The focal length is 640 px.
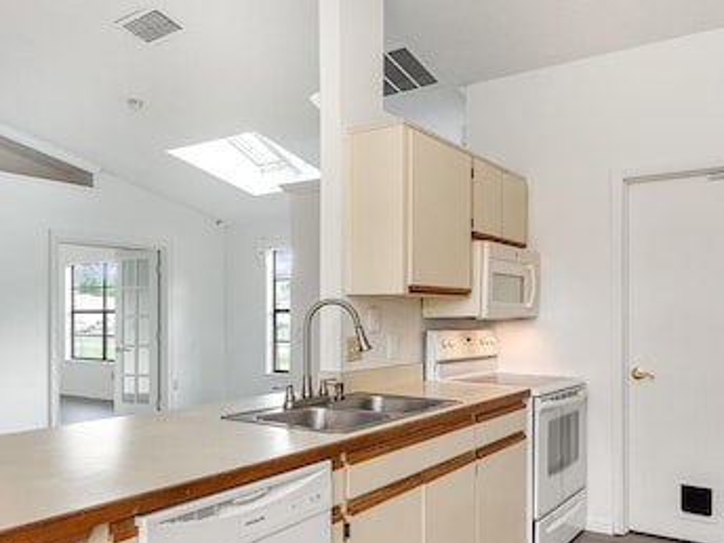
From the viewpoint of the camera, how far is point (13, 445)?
1.77 metres

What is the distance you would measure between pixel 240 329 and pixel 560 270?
16.3ft

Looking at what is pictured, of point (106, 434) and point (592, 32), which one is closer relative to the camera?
point (106, 434)

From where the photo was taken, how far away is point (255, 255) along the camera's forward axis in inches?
307

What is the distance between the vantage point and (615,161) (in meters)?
3.62

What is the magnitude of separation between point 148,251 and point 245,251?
1.11 meters

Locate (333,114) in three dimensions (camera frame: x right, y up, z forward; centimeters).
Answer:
(-12, 68, 289)

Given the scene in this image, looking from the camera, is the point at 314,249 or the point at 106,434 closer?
the point at 106,434

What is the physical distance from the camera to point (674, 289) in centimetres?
346

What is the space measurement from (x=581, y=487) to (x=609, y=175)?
1.78 metres

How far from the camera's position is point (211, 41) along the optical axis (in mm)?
4134

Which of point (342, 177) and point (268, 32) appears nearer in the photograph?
point (342, 177)

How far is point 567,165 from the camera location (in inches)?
149

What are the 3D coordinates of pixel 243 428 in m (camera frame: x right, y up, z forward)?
(-0.37, -0.49, 2.01)

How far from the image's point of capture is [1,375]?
19.1 feet

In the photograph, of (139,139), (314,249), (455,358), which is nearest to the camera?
(455,358)

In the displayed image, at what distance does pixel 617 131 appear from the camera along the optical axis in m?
3.62

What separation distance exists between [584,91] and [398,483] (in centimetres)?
269

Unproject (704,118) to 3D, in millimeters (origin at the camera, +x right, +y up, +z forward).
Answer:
(1835, 812, 3372)

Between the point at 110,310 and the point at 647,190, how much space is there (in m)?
8.49

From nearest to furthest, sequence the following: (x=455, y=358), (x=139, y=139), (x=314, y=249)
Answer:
1. (x=455, y=358)
2. (x=314, y=249)
3. (x=139, y=139)

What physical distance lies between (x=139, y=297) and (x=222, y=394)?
1544 millimetres

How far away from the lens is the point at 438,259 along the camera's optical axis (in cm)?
294
